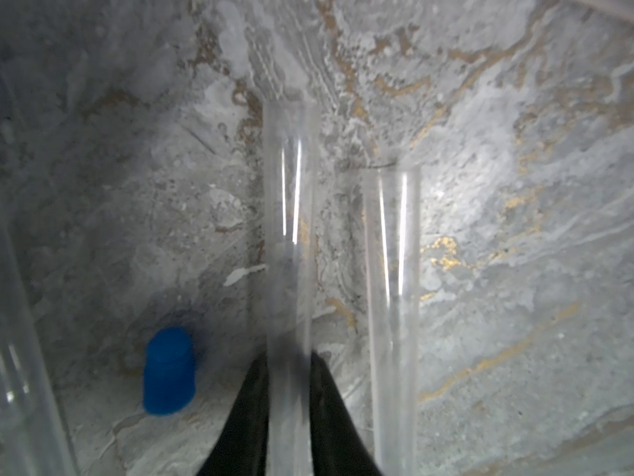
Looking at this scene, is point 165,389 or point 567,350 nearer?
point 165,389

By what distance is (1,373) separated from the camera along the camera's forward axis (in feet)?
0.283

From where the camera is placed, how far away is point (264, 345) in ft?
0.305

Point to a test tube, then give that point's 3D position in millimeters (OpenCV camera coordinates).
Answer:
(287, 206), at (-9, -9, 79)

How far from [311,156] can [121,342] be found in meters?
0.087

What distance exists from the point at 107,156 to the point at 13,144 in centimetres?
2.7

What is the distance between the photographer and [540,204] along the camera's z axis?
0.088 metres

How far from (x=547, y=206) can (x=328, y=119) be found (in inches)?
2.81

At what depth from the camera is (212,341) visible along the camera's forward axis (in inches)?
3.57

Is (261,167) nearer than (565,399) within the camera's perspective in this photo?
Yes

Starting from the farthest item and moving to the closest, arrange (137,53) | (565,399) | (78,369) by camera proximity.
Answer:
(565,399) > (78,369) > (137,53)

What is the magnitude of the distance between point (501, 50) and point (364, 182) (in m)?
0.047

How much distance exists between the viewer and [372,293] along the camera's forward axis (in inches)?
3.56

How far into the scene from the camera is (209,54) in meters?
0.066

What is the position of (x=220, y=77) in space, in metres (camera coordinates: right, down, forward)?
(-0.026, -0.041, 0.068)

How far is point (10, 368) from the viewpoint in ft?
0.282

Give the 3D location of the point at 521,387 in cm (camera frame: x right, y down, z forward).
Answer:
(7.4, 5.1, 10.8)

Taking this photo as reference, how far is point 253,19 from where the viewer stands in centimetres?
6.5
